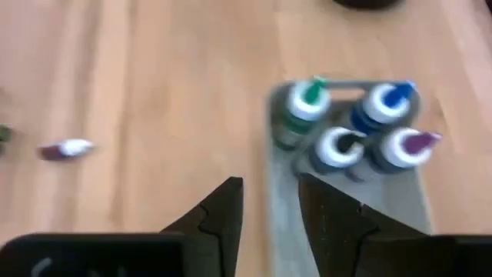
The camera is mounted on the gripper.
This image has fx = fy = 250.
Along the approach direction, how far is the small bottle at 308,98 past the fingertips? 0.089 metres
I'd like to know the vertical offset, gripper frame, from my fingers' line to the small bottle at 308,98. 0.018 metres up
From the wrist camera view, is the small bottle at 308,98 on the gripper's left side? No
